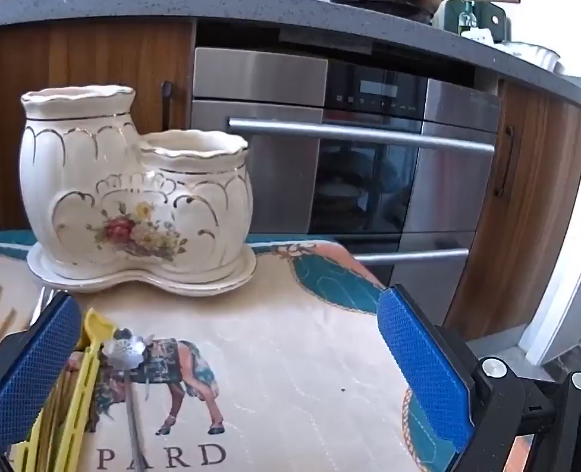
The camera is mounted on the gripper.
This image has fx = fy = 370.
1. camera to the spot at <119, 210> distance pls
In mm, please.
220
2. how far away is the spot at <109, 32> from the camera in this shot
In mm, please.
409
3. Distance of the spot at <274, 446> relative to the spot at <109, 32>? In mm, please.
521
